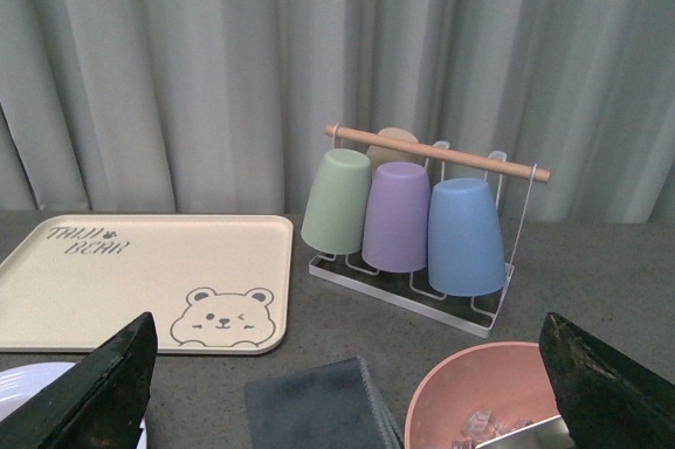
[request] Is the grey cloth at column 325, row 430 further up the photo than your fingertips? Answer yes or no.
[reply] no
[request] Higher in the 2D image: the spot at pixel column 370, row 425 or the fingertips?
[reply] the fingertips
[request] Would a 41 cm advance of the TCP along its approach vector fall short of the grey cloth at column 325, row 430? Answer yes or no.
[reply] no
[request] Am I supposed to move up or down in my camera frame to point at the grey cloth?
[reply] down
